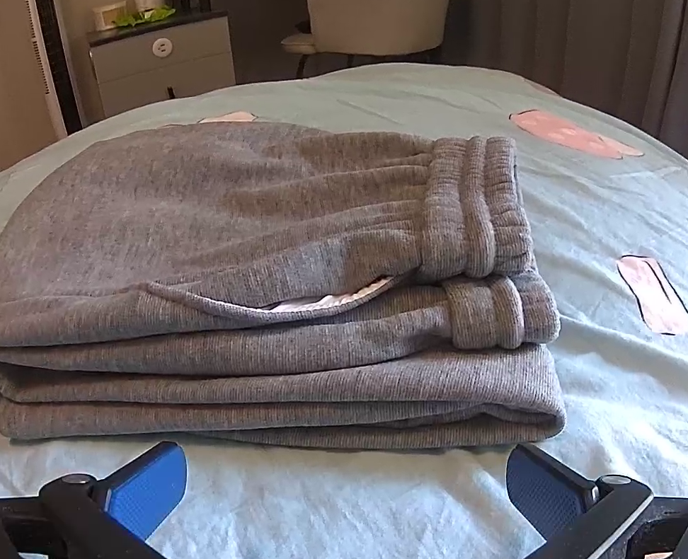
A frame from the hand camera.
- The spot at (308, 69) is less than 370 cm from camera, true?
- yes
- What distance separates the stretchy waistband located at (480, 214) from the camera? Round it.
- around 24 cm
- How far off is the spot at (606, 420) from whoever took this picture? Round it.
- around 22 cm
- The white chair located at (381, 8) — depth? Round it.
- around 134 cm
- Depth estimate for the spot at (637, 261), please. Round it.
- around 33 cm
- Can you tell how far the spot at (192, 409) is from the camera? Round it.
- around 22 cm
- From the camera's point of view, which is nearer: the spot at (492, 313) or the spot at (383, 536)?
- the spot at (383, 536)
